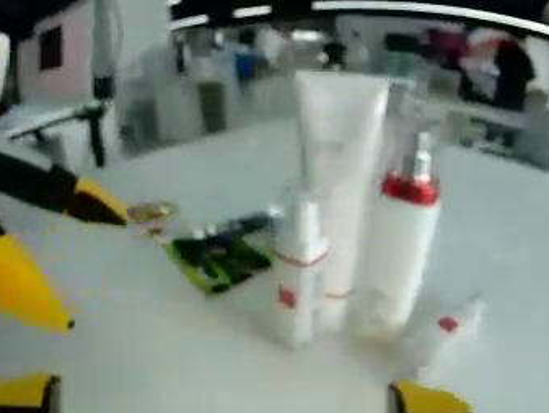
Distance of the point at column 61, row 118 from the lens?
I'd estimate 0.605 m.
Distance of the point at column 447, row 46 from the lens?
I'd estimate 3.454 m.
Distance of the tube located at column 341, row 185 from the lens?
I'd estimate 0.222 m.
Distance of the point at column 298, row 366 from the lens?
I'd estimate 0.227 m.
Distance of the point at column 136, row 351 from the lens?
I'd estimate 0.229 m.
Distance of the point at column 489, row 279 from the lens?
I'd estimate 0.320 m.
